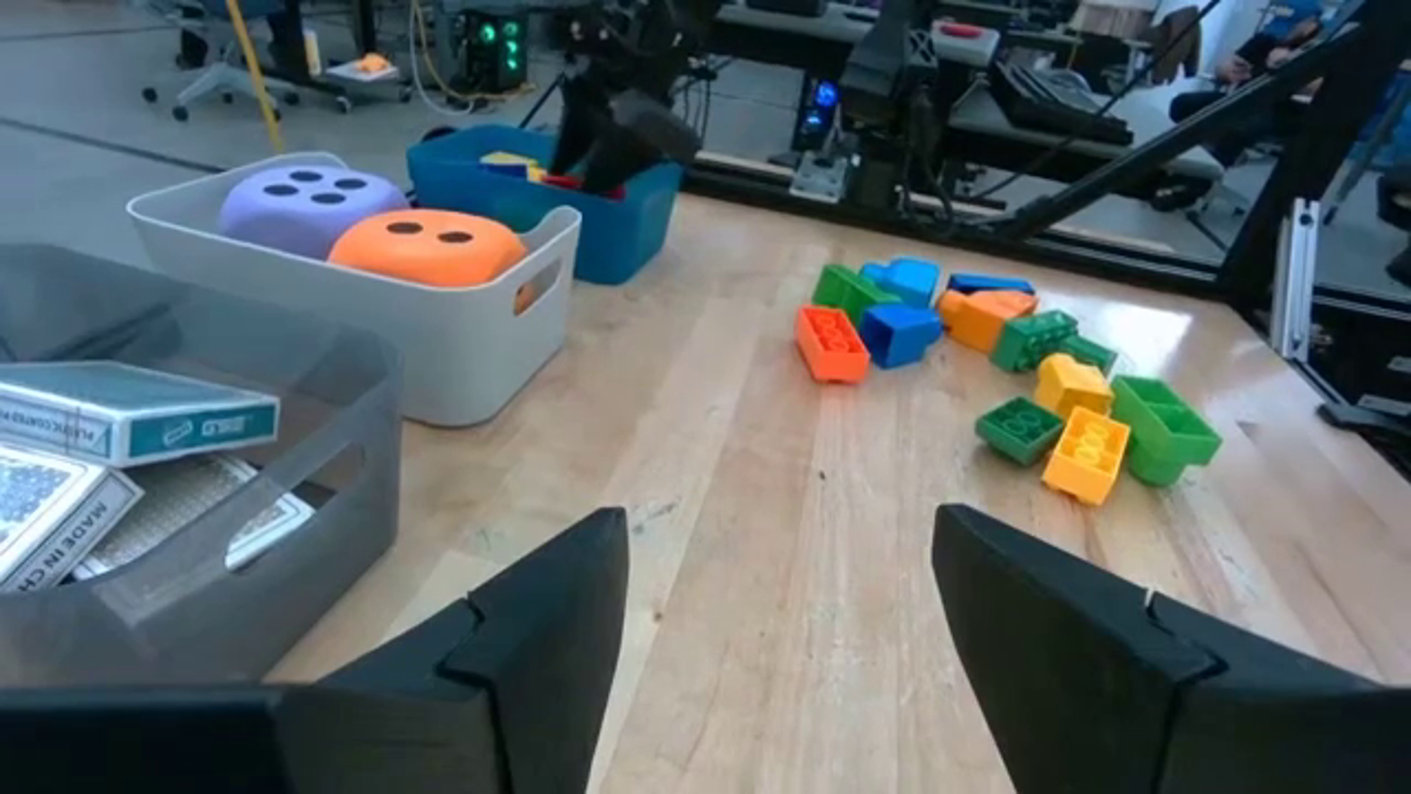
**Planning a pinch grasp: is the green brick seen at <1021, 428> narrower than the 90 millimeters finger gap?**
Yes

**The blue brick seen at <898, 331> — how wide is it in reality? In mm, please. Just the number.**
56

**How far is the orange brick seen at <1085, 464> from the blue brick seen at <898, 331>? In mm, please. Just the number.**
143

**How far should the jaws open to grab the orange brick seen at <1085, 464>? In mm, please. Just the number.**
34

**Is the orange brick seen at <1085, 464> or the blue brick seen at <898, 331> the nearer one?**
orange brick

